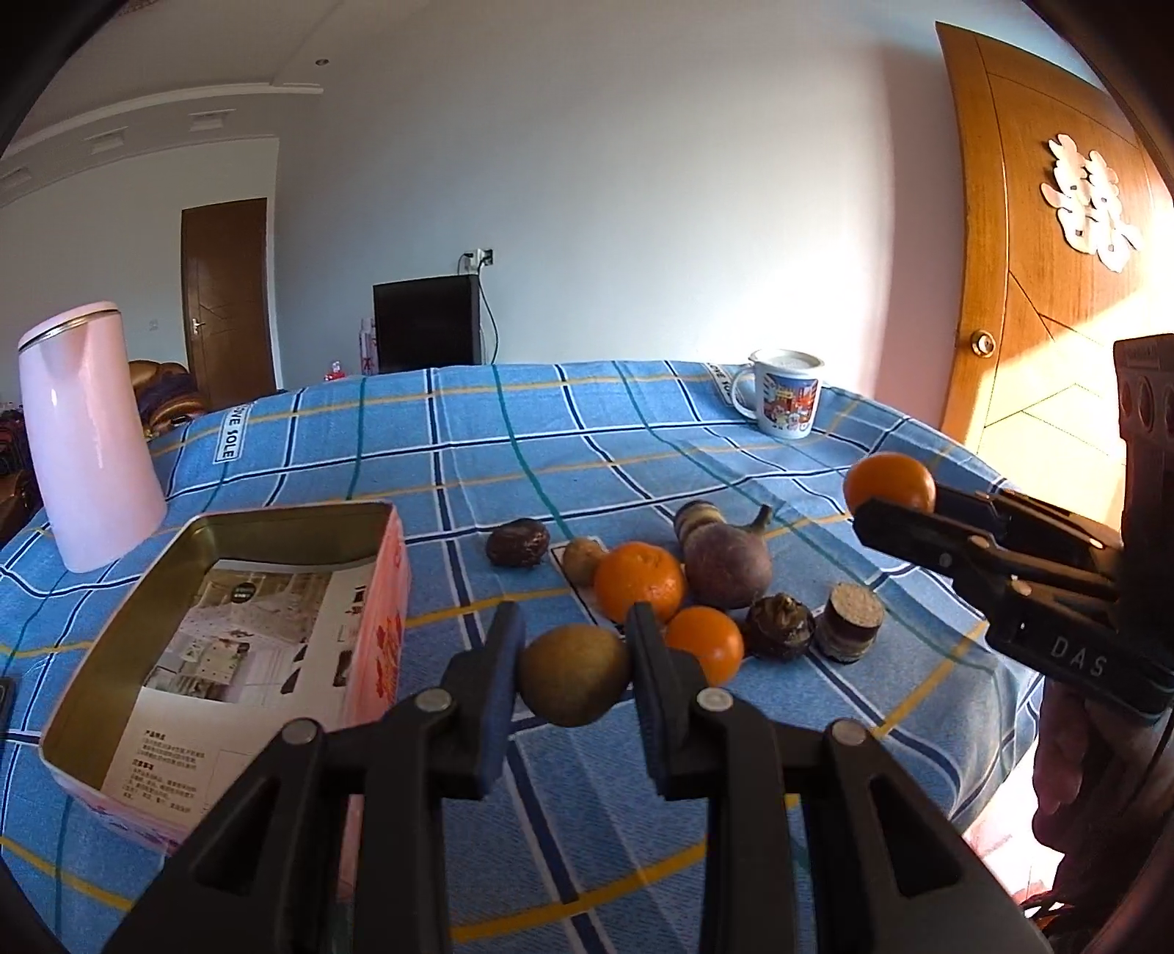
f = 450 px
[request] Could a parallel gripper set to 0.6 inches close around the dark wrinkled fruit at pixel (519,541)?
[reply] nope
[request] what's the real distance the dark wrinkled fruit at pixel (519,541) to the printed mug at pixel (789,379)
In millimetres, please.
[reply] 391 millimetres
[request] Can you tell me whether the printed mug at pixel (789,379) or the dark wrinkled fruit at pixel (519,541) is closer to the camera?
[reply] the dark wrinkled fruit
